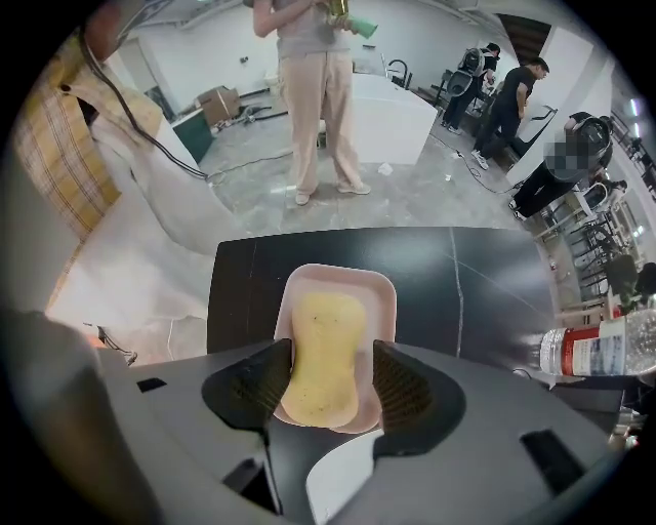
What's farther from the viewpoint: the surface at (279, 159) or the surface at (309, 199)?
The surface at (279, 159).
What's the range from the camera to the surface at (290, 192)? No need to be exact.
1.2 m.
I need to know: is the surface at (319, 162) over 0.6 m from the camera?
Yep.
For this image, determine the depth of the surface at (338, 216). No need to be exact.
1.1 m.
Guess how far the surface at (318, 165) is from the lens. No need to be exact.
1.3 m.
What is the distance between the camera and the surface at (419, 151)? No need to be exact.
1.2 m.
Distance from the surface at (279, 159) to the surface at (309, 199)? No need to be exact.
0.7 m.
